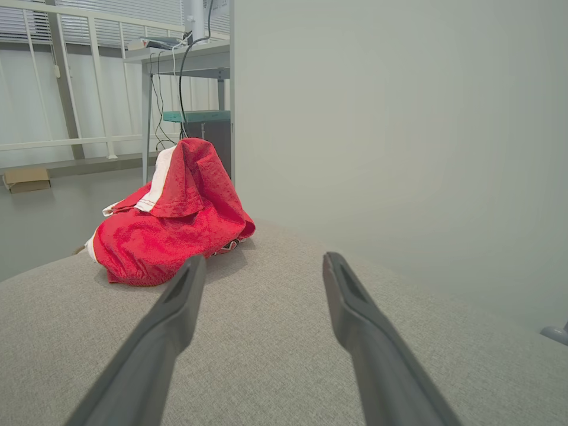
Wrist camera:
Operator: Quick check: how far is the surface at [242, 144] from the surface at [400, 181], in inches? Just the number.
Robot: 20.6
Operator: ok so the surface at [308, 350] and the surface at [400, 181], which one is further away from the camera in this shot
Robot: surface at [400, 181]
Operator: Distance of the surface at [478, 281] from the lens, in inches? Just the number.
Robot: 24.2
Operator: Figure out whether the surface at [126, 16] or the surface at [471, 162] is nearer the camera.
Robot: surface at [471, 162]
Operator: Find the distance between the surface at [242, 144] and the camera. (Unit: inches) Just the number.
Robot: 38.5
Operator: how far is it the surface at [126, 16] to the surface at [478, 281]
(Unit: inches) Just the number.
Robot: 86.3
